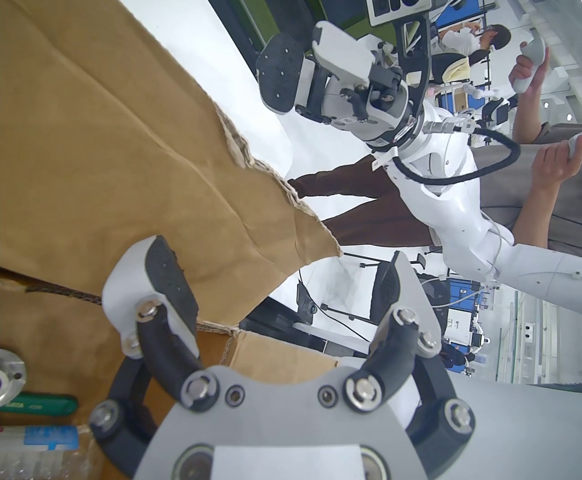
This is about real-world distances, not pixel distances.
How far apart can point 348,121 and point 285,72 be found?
0.074 metres

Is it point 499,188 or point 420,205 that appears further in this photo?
point 499,188

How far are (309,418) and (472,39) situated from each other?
8.650 feet

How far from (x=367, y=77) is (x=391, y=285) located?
154mm

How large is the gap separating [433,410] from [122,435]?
9.3cm

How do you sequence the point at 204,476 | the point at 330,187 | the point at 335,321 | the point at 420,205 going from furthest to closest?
the point at 335,321 → the point at 330,187 → the point at 420,205 → the point at 204,476

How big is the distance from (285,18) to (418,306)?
96.3 cm

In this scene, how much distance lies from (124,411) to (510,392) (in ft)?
1.773

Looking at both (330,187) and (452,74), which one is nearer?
(330,187)

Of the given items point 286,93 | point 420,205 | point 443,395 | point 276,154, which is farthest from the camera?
point 276,154

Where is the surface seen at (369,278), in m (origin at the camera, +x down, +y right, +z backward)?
(0.430, 0.878, -2.464)

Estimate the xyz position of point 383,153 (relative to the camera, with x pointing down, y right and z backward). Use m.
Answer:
(-0.098, 0.104, -0.249)

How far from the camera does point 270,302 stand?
2.772ft

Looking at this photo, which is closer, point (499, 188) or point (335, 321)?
point (499, 188)

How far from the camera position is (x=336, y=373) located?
0.063 meters

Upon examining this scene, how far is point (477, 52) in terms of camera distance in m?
1.632

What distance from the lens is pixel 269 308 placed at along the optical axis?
0.850m

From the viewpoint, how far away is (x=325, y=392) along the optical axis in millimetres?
60

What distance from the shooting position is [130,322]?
78 millimetres

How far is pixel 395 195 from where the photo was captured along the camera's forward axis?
2.572 ft

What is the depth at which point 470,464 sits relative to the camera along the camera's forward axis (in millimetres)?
284

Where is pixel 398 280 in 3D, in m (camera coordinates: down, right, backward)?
(0.019, 0.050, -0.103)

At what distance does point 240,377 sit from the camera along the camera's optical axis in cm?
6.1
